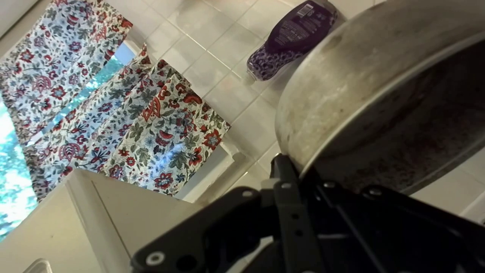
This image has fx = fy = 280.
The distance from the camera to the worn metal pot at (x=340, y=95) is 0.12 metres.
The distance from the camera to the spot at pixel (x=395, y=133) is 0.21 metres.
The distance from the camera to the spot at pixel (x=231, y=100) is 0.65 metres.
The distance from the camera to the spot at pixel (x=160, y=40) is 0.81 metres.
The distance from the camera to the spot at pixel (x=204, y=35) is 0.76 metres.
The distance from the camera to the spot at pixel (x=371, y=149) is 0.22 metres.
